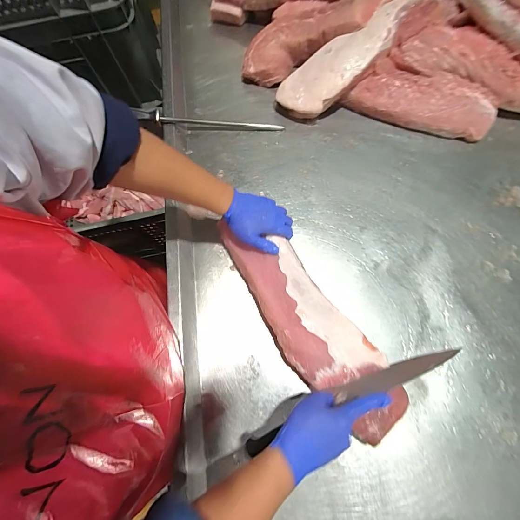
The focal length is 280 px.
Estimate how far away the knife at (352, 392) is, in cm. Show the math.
Opposite edges: (245, 449), (459, 348)
Real span across the view ~ 36.7 cm
Apparent span = sqrt((459 - 245)**2 + (449 - 348)**2) = 237 px
Distance = focal length * real span / apparent span = 280 * 36.7 / 237 = 43.4 cm
